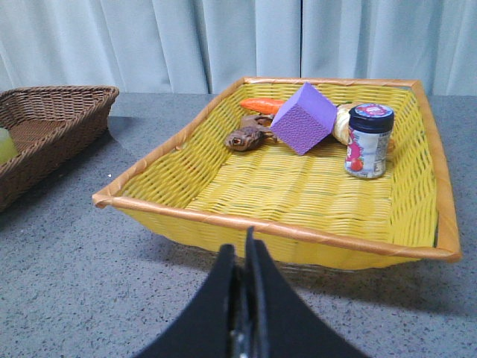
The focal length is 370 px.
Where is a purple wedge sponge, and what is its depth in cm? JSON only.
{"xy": [304, 118], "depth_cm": 46.3}
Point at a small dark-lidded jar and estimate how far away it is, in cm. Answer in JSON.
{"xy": [368, 141], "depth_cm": 41.5}
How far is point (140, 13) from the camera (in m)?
0.728
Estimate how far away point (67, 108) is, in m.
0.671
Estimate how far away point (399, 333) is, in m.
0.278
